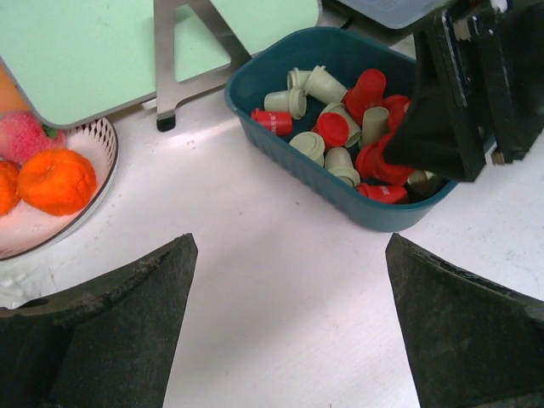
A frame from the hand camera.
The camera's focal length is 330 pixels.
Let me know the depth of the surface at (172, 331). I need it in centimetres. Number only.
11.6

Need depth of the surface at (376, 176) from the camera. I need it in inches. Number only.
11.5

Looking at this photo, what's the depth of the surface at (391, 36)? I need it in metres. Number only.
0.429

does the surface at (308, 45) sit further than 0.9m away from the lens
no

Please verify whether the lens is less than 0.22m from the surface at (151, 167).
no

